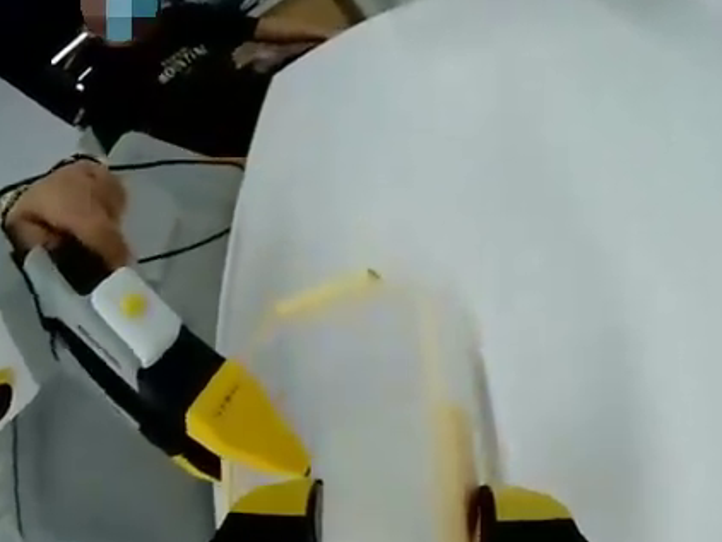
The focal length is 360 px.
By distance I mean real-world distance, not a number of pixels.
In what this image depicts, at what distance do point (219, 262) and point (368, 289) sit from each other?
226mm

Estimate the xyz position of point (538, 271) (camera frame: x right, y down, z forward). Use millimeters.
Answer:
(98, -2, 185)

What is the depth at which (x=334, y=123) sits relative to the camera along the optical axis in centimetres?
36.9

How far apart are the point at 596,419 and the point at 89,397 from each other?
355 millimetres

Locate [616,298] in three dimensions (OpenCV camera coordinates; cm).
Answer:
(13.1, 1.0, 15.4)

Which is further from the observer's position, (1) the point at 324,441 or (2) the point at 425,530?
(1) the point at 324,441

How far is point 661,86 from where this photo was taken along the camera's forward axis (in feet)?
0.61

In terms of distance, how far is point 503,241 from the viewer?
205 mm

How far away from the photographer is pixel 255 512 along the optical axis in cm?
7.5

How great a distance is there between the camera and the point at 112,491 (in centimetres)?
19.5

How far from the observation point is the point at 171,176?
38.6 cm

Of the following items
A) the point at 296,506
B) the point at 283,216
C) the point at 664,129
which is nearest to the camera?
the point at 296,506

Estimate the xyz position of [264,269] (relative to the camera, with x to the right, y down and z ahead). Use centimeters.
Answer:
(-8.6, -0.3, 31.7)

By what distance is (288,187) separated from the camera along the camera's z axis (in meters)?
0.36

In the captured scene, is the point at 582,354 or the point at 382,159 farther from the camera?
the point at 382,159

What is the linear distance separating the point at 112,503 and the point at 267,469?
0.21 m

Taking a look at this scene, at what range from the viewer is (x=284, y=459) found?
11.0 centimetres

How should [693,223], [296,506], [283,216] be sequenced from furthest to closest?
[283,216] > [693,223] > [296,506]

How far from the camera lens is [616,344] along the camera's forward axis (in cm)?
14.4

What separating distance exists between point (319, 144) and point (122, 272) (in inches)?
11.52

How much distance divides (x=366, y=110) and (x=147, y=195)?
25.8 centimetres

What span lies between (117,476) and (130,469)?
16 mm

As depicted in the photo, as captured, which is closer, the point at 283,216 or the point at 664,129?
the point at 664,129
